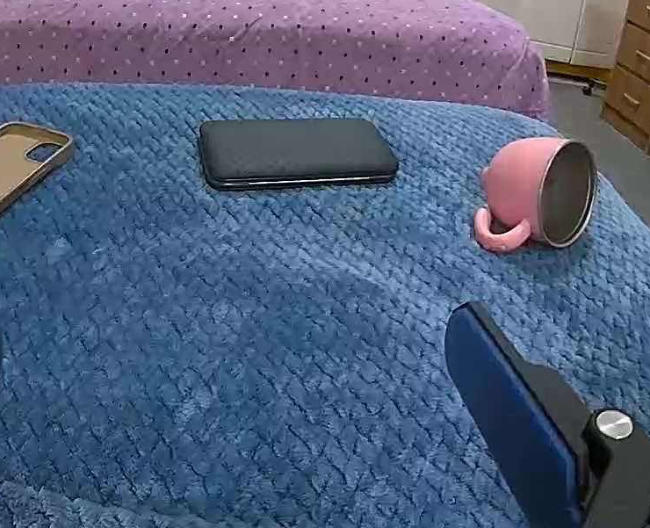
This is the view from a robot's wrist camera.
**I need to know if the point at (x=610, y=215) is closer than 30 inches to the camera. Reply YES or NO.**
YES

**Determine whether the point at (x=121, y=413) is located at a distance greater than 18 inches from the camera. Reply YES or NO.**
NO

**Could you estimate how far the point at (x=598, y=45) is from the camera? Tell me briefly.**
Close to 100.9 inches.

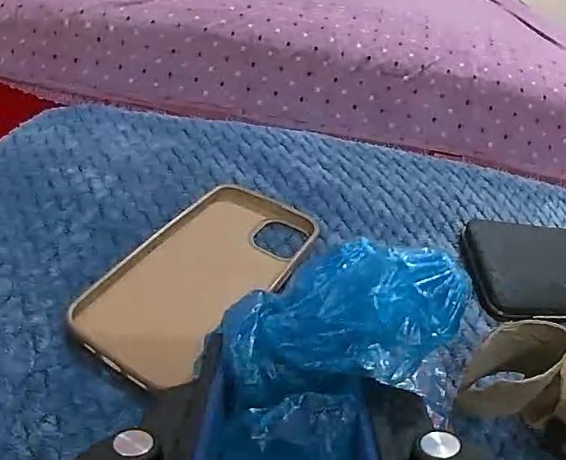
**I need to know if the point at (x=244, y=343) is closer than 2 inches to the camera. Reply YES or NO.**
NO

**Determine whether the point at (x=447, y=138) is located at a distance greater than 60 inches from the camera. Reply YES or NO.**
NO

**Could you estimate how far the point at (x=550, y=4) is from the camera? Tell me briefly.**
Close to 75.4 inches.

